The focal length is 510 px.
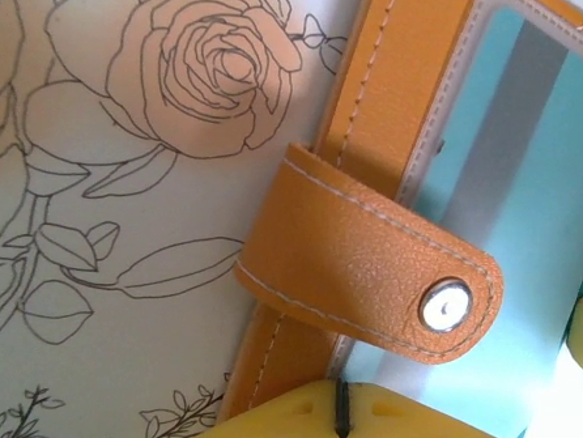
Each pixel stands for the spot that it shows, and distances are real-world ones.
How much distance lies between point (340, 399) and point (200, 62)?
0.056 m

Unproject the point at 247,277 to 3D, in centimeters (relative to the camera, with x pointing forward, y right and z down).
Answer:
(7.4, -0.6, 0.9)

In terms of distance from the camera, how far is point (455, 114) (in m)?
0.087

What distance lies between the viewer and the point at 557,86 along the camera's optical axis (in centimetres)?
9.3

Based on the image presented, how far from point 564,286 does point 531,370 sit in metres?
0.021

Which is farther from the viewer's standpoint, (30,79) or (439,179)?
(439,179)

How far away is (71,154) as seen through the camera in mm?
72

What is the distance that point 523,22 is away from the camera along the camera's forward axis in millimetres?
87

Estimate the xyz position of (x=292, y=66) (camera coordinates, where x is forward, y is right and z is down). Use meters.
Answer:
(0.081, 0.000, -0.024)

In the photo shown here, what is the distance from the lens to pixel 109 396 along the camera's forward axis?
0.083 meters

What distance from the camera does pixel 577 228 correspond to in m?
0.105

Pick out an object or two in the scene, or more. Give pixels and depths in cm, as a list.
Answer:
- orange card holder [392, 64]: 8.1 cm

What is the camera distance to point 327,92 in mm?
84

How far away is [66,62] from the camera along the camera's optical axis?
69 mm

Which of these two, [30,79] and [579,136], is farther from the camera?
[579,136]

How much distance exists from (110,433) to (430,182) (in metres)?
0.068

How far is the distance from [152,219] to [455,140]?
0.053m
